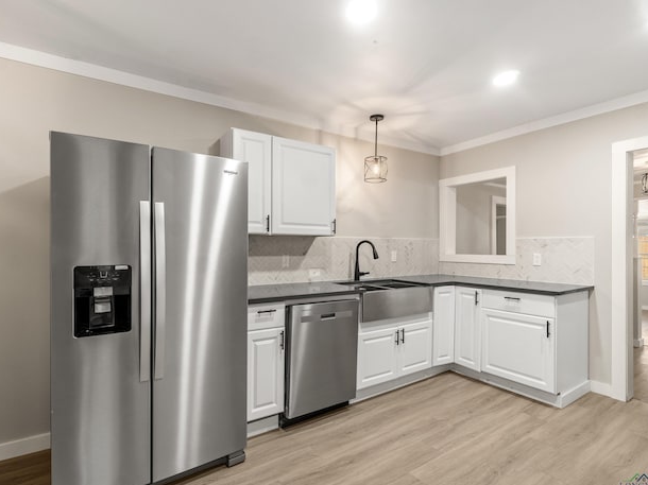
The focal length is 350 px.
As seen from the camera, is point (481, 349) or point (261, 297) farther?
point (481, 349)

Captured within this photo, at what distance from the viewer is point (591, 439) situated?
2324 mm

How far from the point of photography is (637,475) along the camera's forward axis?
1.95m

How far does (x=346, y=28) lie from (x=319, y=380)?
7.56 ft

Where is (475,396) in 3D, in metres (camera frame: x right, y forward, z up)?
(1.30, 3.02, -1.32)

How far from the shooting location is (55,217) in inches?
63.8

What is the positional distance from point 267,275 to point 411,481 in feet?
6.03

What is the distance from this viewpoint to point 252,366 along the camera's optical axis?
233 cm

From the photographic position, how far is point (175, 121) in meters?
2.76

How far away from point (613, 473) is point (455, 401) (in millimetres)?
1088

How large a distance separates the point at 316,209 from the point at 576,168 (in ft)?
7.95

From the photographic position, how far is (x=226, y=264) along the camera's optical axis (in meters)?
2.05

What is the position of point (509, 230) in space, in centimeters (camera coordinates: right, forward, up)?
(196, 371, 13)

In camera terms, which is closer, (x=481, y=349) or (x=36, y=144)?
(x=36, y=144)

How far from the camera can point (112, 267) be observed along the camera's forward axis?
5.72 feet

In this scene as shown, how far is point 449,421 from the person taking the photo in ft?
8.50

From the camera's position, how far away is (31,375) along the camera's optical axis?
2.27m

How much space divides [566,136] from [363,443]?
10.5ft

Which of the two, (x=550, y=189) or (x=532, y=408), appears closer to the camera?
(x=532, y=408)

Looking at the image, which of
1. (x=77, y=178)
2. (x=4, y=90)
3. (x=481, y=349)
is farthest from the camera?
(x=481, y=349)

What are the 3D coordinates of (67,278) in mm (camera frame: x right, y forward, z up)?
(-1188, 1651, -166)

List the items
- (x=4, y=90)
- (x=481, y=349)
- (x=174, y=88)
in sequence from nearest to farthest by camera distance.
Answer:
1. (x=4, y=90)
2. (x=174, y=88)
3. (x=481, y=349)

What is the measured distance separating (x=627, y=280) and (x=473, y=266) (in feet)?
4.61
